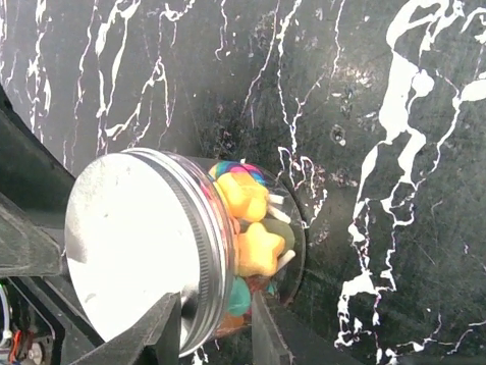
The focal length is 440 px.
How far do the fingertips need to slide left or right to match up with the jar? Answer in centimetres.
Left: 1.0 cm.
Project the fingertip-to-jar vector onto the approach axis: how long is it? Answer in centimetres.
1.7 cm.
